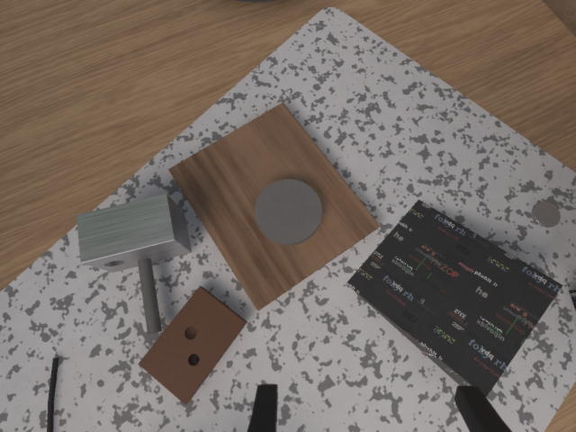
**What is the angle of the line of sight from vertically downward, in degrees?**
17

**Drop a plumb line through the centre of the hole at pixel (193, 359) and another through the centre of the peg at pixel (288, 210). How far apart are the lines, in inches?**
5.1

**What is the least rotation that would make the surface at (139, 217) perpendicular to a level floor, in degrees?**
90

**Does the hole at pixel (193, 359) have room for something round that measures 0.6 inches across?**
no

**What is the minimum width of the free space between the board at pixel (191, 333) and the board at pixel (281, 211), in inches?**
0.4

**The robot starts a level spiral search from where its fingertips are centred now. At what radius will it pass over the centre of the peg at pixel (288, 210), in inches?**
4.4

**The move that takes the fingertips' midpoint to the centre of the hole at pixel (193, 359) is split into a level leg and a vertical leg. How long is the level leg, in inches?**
3.7

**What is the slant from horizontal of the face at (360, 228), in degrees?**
0

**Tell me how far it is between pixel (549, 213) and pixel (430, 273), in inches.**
4.8

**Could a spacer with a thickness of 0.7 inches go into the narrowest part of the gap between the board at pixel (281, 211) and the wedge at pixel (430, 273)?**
no

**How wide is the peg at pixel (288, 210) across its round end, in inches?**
2.1

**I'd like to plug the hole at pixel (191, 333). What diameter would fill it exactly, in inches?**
0.4

